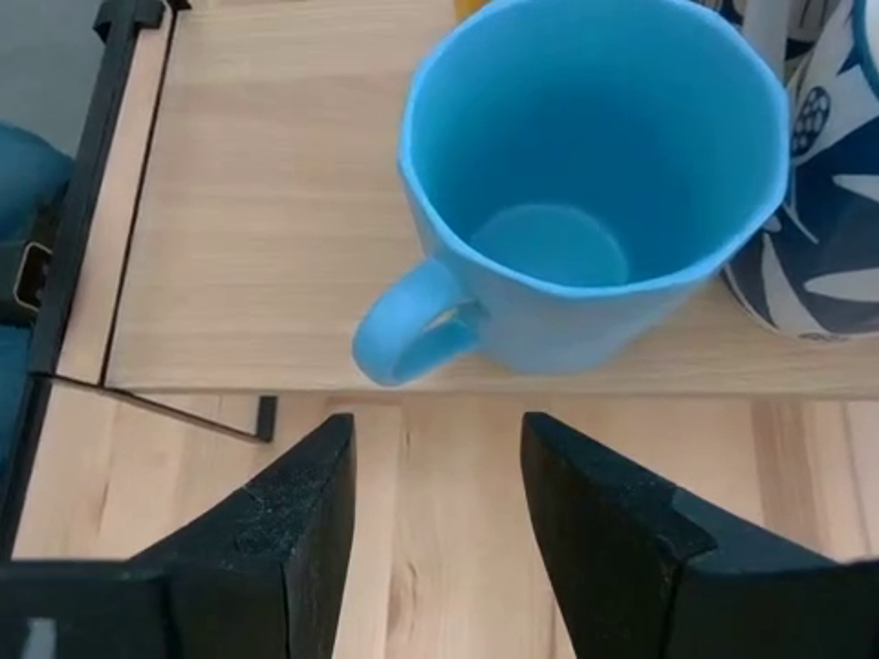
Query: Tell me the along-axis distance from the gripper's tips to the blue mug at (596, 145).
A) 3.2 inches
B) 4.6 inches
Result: B
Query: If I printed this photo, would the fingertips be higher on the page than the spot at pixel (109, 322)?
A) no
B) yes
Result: A
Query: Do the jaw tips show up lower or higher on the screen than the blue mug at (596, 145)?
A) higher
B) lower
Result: B
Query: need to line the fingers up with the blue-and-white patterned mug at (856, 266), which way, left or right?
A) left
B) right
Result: B
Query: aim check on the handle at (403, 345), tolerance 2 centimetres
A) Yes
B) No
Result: A
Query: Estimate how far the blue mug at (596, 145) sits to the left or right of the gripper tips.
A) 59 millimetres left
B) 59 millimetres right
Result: B
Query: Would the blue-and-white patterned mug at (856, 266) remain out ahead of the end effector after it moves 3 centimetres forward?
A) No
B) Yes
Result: B
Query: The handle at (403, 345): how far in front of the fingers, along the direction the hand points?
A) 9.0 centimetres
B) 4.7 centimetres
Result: B
